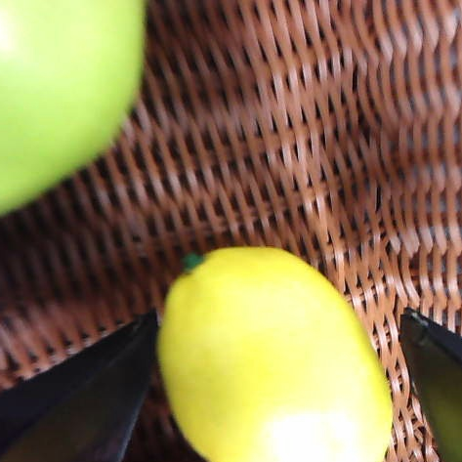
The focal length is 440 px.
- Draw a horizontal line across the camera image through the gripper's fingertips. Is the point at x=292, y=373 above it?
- No.
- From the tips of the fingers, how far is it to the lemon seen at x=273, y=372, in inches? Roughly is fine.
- The separation between the fingertips and the lemon seen at x=273, y=372 measures 1 inch.
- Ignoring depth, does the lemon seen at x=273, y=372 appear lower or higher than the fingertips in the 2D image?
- The lemon seen at x=273, y=372 is lower in the 2D image.
